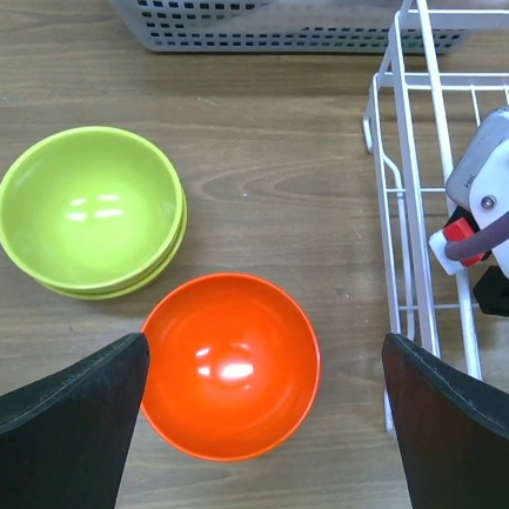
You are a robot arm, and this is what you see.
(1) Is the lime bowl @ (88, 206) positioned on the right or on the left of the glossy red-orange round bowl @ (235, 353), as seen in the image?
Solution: left
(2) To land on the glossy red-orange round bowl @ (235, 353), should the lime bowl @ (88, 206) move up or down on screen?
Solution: down
